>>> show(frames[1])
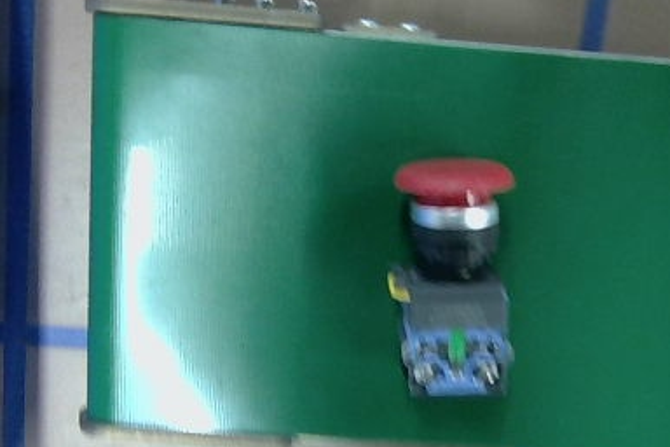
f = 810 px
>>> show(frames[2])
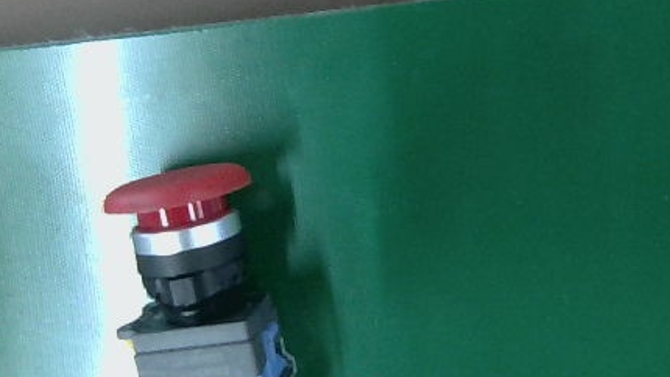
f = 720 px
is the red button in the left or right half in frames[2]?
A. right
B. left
B
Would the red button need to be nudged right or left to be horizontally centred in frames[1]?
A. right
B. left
B
